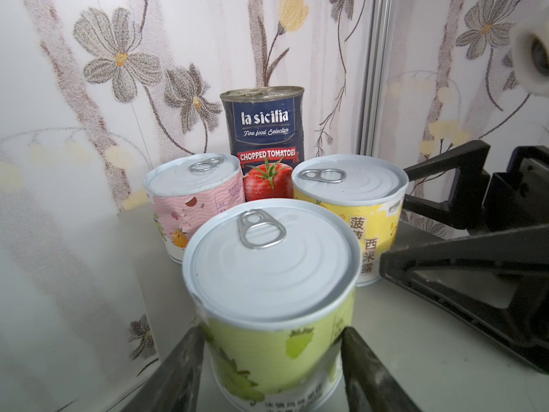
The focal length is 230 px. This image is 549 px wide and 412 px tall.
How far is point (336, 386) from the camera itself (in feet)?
0.36

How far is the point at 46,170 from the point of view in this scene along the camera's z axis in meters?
0.28

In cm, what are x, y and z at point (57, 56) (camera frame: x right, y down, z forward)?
(-25.2, -16.2, 26.1)

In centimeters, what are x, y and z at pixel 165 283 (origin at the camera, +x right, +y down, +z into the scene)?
(-8.1, 5.4, 17.1)

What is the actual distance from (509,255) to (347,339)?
0.249 feet

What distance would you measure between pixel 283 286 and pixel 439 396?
89mm

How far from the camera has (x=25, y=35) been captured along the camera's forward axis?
242 mm

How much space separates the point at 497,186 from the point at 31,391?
2.031 feet

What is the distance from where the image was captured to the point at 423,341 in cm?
12.4

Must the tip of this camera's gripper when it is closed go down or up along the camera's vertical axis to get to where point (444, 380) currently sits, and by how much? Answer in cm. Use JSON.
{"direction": "down", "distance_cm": 2.6}

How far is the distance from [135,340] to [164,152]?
1.095 feet

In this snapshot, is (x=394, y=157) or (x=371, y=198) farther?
(x=394, y=157)

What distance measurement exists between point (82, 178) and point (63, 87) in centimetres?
10.7

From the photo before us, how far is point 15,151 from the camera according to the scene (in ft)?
0.86

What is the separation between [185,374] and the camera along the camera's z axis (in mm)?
76

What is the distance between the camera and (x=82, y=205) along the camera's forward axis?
0.32 metres

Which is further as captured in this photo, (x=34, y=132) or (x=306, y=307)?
(x=34, y=132)

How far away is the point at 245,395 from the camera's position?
90 millimetres

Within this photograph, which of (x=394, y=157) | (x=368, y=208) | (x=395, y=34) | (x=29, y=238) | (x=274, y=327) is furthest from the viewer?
(x=394, y=157)

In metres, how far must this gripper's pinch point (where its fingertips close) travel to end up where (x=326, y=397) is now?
0.04

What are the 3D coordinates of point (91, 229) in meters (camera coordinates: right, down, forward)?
(-0.270, 0.032, 0.336)

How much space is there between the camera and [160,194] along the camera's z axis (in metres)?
0.15

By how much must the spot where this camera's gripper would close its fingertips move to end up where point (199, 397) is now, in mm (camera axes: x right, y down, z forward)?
(-34, 35, 15)

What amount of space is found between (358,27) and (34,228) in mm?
741

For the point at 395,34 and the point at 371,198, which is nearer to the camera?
the point at 371,198

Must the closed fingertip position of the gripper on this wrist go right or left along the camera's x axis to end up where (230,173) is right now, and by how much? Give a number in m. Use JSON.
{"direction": "left", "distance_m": 0.033}

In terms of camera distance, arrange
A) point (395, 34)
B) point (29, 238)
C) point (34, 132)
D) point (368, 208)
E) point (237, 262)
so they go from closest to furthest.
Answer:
point (237, 262), point (368, 208), point (34, 132), point (29, 238), point (395, 34)
